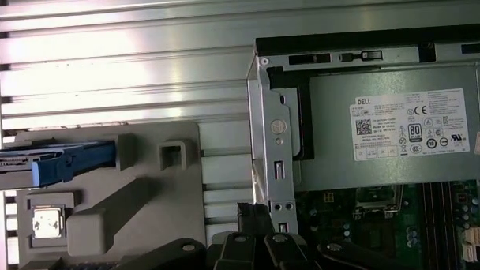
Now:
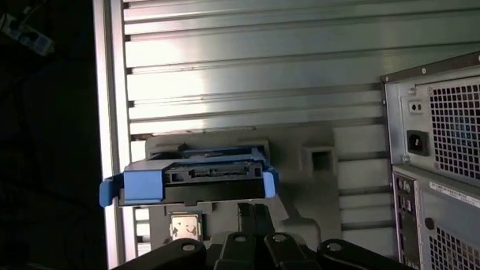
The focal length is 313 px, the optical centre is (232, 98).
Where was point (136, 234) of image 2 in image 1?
[7, 230]
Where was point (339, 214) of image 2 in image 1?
[203, 208]
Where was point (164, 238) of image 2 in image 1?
[28, 234]
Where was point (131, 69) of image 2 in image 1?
[8, 66]
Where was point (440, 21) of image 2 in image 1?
[307, 18]
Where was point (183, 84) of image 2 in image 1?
[55, 80]
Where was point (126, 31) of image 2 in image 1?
[0, 28]
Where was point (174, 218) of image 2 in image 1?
[36, 212]
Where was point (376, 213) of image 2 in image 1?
hidden
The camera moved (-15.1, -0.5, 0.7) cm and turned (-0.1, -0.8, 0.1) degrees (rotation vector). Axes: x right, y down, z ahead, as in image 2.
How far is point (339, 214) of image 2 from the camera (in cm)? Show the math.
In image 1: (203, 208)
Lens distortion: small
Corrected for the turn = (203, 208) rotated by (0.1, 0.8, -0.1) degrees = (208, 207)
Disparity in x = 208 - 339 = -131 px
Pixels from centre = 208 - 232 = -24 px
Depth = (focal length · move right - pixels from centre · move ahead) / disparity = (313 · (-15.1) - (-24) · 0.7) / (-131) = (-4726.3 - (-16.8)) / (-131) = -4709.5 / (-131) = 36.0 cm
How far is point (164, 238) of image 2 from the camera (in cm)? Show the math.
In image 1: (28, 234)
Lens distortion: small
Corrected for the turn = (28, 234) rotated by (0.1, 0.8, -0.1) degrees = (35, 232)
Disparity in x = 35 - 164 = -129 px
Pixels from centre = 35 - 232 = -197 px
Depth = (focal length · move right - pixels from centre · move ahead) / disparity = (313 · (-15.1) - (-197) · 0.7) / (-129) = (-4726.3 - (-137.9)) / (-129) = -4588.4 / (-129) = 35.6 cm
